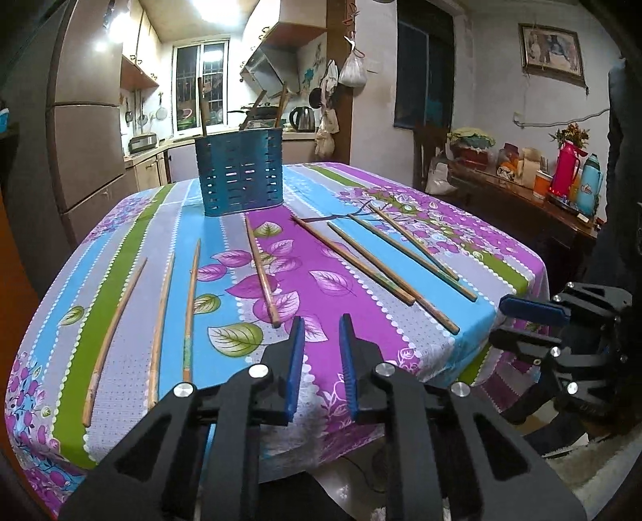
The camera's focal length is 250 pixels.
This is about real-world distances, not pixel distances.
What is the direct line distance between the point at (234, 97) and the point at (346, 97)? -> Taking depth into account, the point at (234, 97) and the point at (346, 97) are 2.27 m apart.
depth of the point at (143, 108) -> The camera is separated from the point at (143, 108) by 2.00 m.
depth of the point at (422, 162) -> From the viewpoint of this photo, the point at (422, 162) is 1.66 m away.
